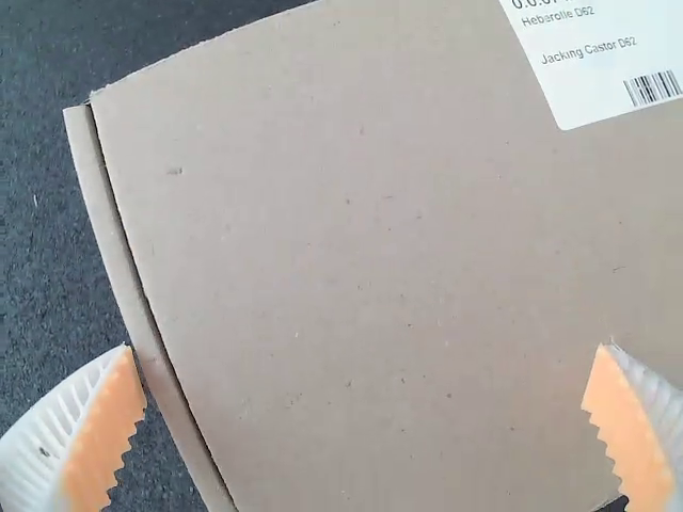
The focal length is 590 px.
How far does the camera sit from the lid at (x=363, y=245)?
About 119 mm.
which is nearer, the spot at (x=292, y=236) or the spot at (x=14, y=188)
The spot at (x=292, y=236).
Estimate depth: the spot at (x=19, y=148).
About 194 mm.
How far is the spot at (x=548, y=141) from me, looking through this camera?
About 123 mm.
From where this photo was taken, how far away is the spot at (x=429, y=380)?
About 120 mm.
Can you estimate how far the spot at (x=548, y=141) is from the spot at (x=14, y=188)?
About 195 mm.
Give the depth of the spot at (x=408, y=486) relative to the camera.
About 119 mm.
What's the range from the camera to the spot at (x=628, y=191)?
About 125 mm.
